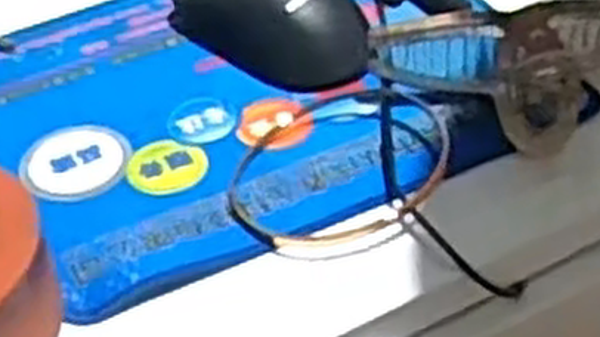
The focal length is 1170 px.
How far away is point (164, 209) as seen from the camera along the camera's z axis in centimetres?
49.4

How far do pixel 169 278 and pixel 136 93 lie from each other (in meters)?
0.129

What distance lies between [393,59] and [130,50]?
0.137m

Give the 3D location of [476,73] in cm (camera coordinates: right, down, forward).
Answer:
(7.9, -4.3, 52.6)

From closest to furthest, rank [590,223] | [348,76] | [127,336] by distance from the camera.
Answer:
[127,336] < [590,223] < [348,76]

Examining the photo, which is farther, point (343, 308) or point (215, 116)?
point (215, 116)

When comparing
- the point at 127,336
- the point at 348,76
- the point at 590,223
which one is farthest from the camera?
the point at 348,76

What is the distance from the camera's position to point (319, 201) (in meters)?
0.491

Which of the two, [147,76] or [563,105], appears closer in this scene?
[563,105]

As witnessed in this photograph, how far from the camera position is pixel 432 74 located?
530 mm

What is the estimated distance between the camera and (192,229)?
478mm

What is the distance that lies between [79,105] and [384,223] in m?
0.166

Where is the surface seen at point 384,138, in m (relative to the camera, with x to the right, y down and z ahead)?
(0.037, -0.013, 0.511)

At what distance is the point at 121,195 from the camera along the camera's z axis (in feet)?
1.652

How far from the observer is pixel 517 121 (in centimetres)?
50.1

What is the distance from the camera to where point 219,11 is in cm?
57.9

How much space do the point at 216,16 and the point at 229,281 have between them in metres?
0.172

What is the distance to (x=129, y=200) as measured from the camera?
19.71 inches

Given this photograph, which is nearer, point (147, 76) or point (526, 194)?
point (526, 194)

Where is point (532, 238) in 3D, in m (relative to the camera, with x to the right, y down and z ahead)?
(0.094, 0.028, 0.475)

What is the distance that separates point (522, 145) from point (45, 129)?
216 millimetres

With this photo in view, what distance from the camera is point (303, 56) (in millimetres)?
548

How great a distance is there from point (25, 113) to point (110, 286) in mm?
130
